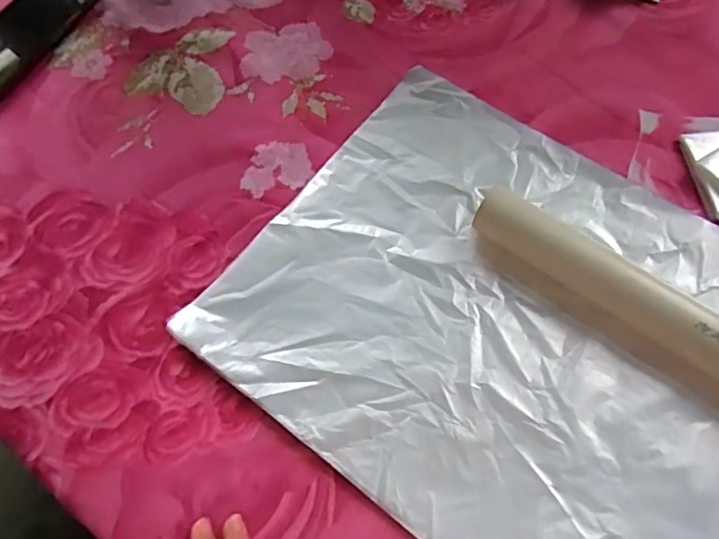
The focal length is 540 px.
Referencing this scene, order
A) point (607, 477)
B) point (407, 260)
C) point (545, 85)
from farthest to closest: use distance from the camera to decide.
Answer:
point (545, 85) → point (407, 260) → point (607, 477)

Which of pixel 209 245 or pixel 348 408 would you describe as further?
pixel 209 245

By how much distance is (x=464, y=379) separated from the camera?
0.378 metres

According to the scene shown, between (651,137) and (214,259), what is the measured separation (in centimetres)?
38.1

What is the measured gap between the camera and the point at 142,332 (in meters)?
0.434

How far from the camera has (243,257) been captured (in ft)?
1.447

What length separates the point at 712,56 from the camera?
455mm

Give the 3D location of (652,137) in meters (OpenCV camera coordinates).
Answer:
(0.253, -0.114, 0.438)

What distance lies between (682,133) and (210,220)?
405 mm

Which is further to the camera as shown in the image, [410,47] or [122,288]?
[410,47]

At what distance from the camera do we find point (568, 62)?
1.566ft

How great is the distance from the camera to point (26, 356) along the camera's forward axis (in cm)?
44.0

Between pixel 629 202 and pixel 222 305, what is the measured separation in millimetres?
327

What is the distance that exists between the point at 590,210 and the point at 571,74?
145 mm

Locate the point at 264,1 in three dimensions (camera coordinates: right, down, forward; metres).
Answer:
(-0.094, -0.271, 0.550)

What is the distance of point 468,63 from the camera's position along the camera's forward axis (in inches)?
19.22

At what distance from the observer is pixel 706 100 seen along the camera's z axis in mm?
442

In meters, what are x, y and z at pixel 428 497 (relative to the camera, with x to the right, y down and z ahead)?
(0.046, 0.147, 0.355)

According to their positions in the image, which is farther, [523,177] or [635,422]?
[523,177]

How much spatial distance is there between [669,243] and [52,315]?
47.7 centimetres

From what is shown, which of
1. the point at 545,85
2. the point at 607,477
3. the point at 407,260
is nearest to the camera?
the point at 607,477

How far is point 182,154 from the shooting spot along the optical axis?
48.6 cm
